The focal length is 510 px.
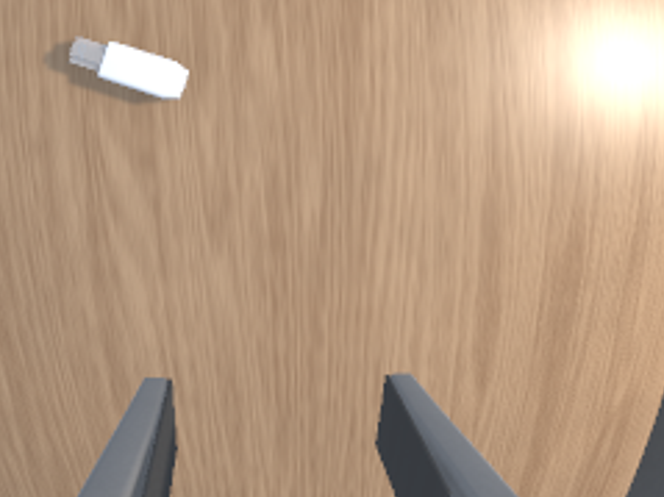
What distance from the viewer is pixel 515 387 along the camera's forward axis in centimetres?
29.4

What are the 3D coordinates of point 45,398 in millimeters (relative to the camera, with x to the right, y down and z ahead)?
(-148, 84, 234)

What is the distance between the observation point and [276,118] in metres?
0.219

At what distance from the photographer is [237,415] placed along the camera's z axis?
25.8cm

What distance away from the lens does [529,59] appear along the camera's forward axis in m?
0.237

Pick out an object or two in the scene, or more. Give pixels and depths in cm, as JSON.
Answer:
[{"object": "plug", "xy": [131, 68], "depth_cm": 18.8}]

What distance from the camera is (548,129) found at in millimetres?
250

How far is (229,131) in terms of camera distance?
21.6cm

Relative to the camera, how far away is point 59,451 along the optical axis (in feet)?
0.804

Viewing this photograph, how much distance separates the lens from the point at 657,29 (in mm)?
250

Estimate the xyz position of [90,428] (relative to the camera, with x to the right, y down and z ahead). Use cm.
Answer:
(-12.7, 10.2, 24.4)
